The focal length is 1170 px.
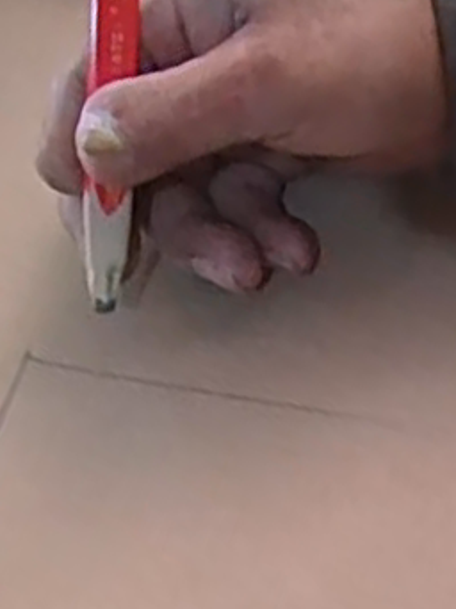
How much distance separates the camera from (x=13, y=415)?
1.076 ft

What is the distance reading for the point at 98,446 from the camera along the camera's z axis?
0.32m

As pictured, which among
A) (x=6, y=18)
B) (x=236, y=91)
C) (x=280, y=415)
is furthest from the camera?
(x=6, y=18)

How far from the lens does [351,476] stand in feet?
1.01

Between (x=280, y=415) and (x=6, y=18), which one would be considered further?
(x=6, y=18)

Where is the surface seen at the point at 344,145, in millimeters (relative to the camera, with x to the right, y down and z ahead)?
(31, -42, 307)

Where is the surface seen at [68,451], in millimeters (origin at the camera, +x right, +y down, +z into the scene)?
(-41, 38, 321)

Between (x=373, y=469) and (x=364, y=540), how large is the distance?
1.9cm

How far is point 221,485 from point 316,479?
24mm

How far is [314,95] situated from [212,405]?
89mm

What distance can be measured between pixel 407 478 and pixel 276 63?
111 mm

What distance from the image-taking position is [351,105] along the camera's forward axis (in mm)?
298

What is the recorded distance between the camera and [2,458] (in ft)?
1.05

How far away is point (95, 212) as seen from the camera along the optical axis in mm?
317

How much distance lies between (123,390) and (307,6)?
116mm

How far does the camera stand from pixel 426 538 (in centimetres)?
29.6

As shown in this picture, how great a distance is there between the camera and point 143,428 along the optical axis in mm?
323

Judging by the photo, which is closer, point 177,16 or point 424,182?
point 177,16

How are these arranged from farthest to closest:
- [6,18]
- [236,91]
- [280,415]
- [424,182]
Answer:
1. [6,18]
2. [424,182]
3. [280,415]
4. [236,91]

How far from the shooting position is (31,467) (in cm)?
32.0

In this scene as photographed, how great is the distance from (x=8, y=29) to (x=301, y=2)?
158 mm

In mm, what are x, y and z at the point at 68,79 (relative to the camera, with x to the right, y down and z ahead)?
(-43, -61, 317)

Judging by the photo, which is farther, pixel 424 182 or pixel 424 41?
pixel 424 182
